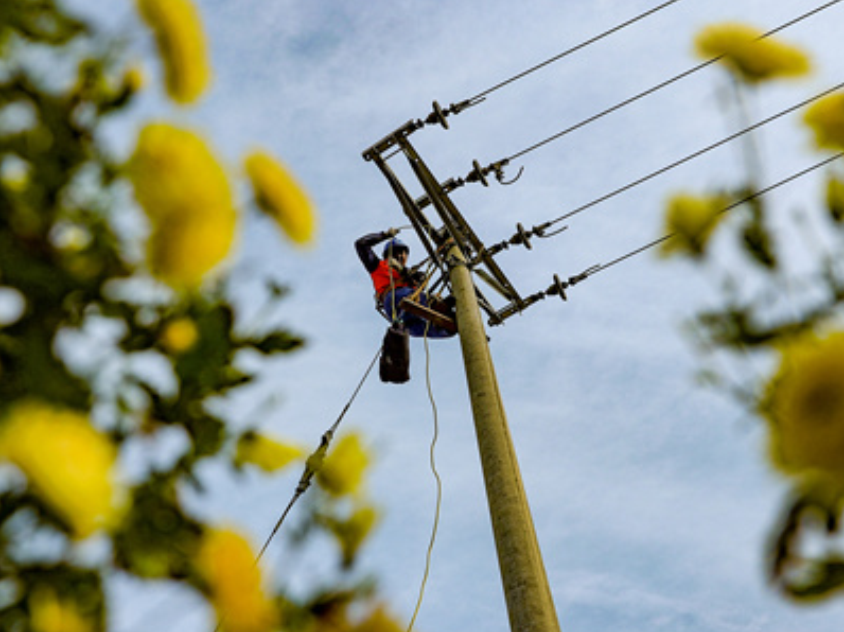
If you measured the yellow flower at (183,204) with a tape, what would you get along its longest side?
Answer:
63 mm
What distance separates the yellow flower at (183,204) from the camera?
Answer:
415 mm
